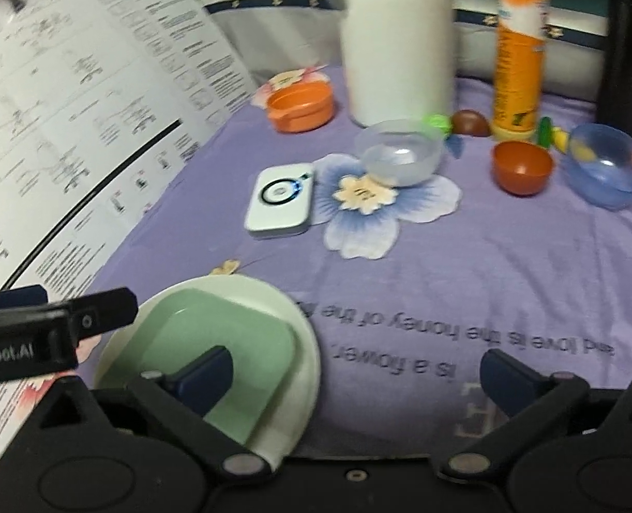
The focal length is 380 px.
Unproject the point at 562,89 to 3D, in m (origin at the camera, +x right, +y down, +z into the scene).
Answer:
(0.340, -0.238, 0.420)

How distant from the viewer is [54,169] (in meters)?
0.407

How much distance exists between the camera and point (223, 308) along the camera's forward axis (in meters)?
0.303

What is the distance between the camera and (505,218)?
324 millimetres

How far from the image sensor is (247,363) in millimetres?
266

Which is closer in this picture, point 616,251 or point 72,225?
point 616,251

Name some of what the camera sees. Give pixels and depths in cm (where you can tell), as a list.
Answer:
- blue bowl (607, 166): 32.0 cm
- small brown-orange bowl (522, 166)
- white bottle (398, 21): 35.5 cm
- yellow bottle (520, 47): 30.8 cm
- orange dish (300, 107)
- black flask (626, 52): 26.0 cm

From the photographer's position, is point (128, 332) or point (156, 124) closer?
point (128, 332)

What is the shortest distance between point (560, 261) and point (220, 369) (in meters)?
0.289

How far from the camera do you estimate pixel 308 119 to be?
48.0 cm

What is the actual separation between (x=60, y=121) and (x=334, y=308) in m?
0.451

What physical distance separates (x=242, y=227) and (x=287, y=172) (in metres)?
0.078

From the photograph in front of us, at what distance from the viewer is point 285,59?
2.075 feet

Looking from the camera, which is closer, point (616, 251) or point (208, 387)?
point (208, 387)

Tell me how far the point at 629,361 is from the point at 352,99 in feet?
1.409

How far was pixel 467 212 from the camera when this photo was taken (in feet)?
1.114

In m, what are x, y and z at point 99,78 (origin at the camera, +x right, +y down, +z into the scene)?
(-0.331, -0.264, 0.465)

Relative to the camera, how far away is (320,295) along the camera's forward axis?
308mm
